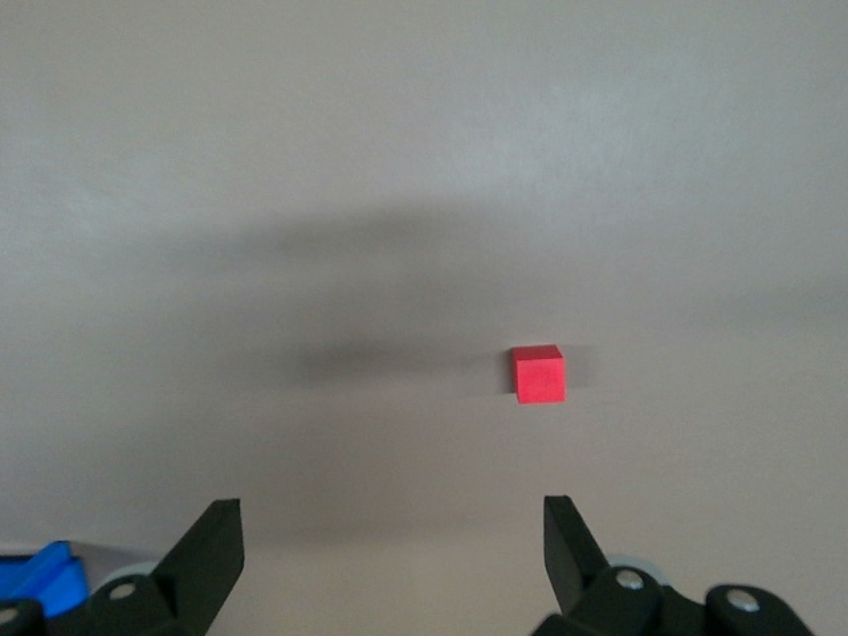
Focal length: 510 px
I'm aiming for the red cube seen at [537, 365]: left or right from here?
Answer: Right
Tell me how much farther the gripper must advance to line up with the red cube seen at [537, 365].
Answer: Approx. 22 centimeters
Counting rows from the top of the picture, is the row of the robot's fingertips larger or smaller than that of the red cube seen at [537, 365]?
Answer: Larger
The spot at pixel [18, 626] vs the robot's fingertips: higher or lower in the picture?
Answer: Lower
